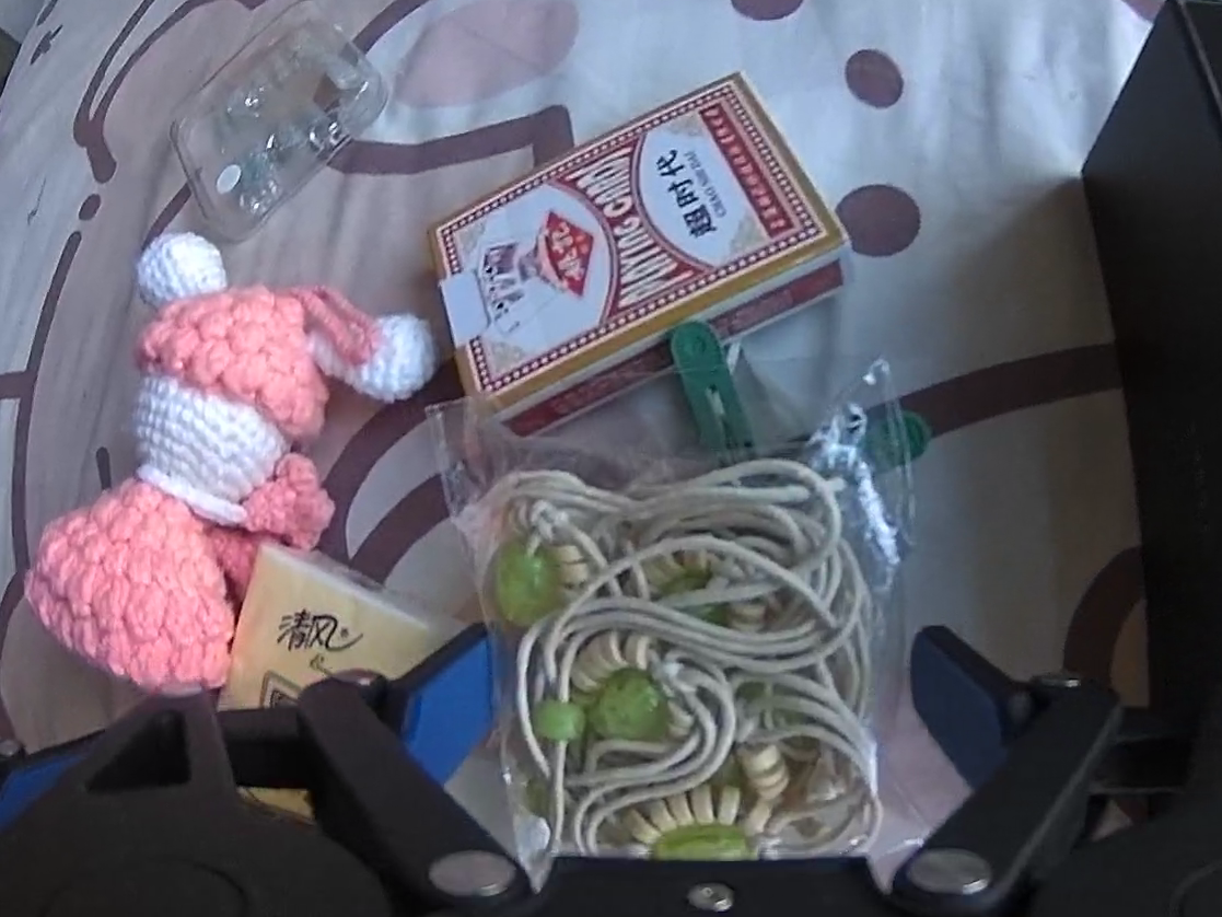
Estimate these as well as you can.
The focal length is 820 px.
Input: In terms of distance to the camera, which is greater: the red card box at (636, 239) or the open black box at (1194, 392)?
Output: The red card box
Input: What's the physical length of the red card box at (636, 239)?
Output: 8.7cm
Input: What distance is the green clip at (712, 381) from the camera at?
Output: 16.5cm
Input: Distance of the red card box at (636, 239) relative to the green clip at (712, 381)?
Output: 3.8cm
